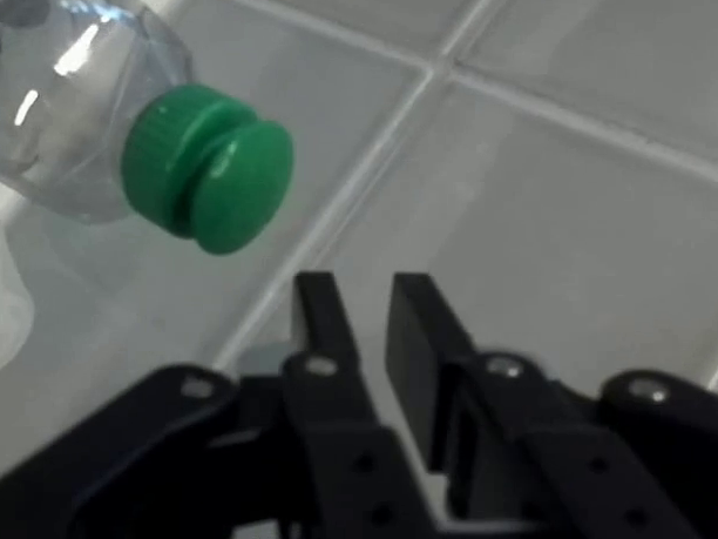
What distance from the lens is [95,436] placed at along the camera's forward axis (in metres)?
0.105

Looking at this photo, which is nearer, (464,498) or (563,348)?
(464,498)

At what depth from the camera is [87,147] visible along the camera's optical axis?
167 mm

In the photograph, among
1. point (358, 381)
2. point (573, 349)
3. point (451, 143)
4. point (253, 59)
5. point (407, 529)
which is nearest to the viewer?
point (407, 529)

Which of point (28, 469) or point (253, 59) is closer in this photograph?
point (28, 469)

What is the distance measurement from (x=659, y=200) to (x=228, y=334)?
0.116m

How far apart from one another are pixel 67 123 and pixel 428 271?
0.352ft

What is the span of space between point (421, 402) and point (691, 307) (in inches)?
3.39

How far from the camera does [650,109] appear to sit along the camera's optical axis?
23.9 centimetres

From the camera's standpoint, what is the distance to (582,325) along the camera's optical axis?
8.67 inches

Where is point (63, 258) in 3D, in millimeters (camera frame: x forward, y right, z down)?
(261, -93, -3)

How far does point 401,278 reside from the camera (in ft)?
0.573

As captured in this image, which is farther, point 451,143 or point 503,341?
point 451,143

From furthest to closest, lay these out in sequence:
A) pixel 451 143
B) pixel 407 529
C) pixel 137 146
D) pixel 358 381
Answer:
pixel 451 143 > pixel 137 146 > pixel 358 381 > pixel 407 529

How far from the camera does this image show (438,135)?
25.0cm

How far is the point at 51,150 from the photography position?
16.7cm

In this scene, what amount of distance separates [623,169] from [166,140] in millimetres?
127

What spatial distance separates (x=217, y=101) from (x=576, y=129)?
4.54 inches

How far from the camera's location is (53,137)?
16.6 centimetres

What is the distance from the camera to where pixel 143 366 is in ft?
0.792

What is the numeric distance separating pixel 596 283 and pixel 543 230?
1.9cm

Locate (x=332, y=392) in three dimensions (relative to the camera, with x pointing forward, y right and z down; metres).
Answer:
(0.123, -0.004, 0.017)

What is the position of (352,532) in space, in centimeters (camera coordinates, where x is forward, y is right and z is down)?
(8.7, -0.1, 2.6)
